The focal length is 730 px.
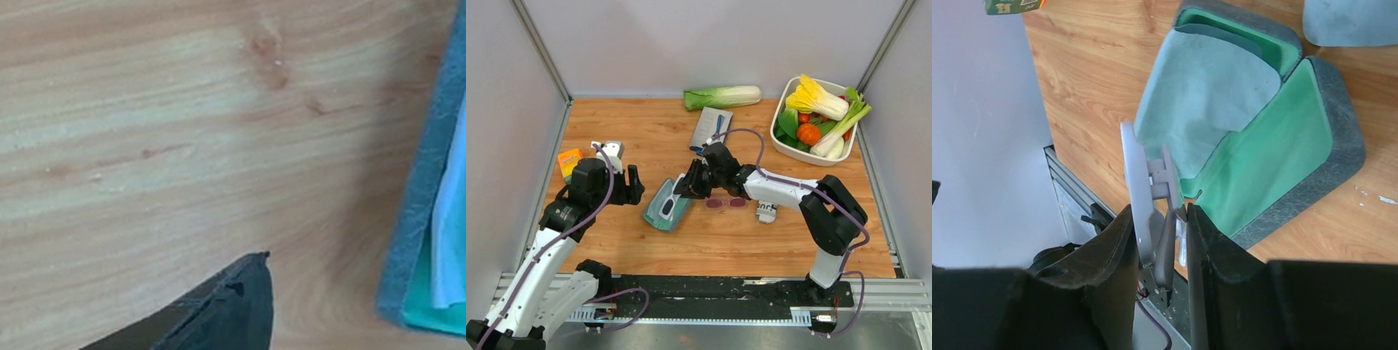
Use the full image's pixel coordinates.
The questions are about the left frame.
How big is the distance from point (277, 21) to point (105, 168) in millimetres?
100

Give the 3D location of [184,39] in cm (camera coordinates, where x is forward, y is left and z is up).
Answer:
(34.5, 1.9, 6.0)

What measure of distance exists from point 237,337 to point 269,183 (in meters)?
0.214

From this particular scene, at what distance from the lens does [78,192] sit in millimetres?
344

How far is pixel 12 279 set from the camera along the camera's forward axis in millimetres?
343

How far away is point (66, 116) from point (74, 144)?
0.51 inches

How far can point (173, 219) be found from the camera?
1.114 feet

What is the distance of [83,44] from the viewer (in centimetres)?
34.8

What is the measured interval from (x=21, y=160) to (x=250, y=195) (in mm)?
97

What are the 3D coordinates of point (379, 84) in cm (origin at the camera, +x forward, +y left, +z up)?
(33.6, -6.7, 4.3)

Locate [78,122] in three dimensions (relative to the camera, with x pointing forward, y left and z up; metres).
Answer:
(0.346, 0.064, 0.023)

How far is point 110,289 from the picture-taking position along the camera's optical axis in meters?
0.339

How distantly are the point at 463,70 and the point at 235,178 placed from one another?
4.51 inches

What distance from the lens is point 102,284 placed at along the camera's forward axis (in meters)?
0.340

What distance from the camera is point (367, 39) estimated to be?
0.338 meters

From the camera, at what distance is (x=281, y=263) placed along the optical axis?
33.4 cm

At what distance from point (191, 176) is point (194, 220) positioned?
19mm

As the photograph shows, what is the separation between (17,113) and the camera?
348 mm
